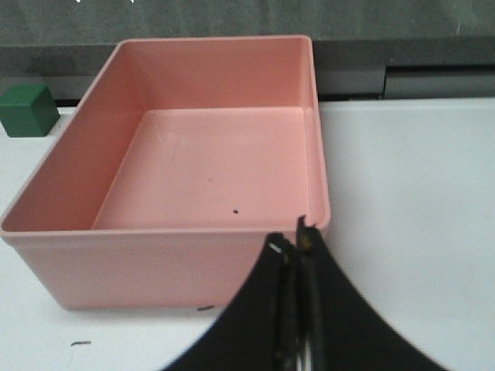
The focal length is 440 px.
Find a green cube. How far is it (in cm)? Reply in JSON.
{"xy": [29, 113], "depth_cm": 54.8}
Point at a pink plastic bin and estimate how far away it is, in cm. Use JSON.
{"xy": [187, 154], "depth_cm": 53.0}
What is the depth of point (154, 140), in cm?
55.3
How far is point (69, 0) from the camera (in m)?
0.639
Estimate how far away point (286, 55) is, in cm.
56.3
